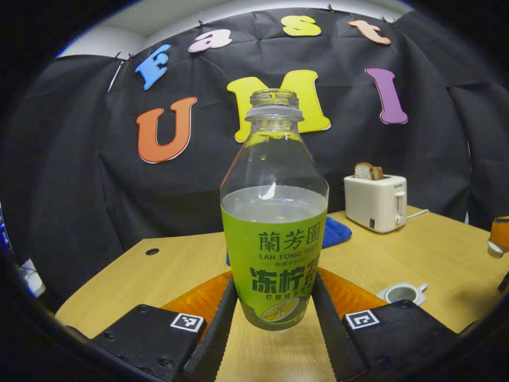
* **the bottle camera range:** 8 centimetres
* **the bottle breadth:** 5 centimetres
